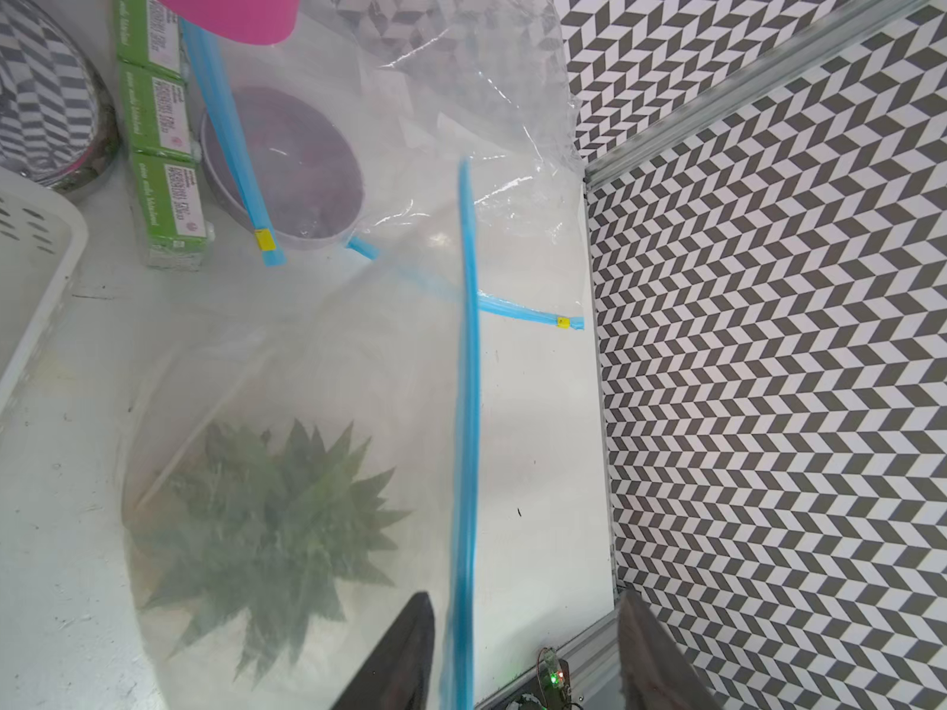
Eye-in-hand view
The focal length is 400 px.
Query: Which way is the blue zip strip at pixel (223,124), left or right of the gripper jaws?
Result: left
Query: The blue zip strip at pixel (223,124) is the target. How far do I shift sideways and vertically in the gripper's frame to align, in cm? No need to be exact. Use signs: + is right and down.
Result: (-20, -11)
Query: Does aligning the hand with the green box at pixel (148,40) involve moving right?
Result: Nope
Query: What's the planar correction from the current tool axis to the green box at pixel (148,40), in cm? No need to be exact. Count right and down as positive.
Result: (-22, -15)
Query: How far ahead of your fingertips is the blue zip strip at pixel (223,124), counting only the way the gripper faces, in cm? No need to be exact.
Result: 27
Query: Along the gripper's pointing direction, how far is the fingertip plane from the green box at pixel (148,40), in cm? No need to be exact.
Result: 25
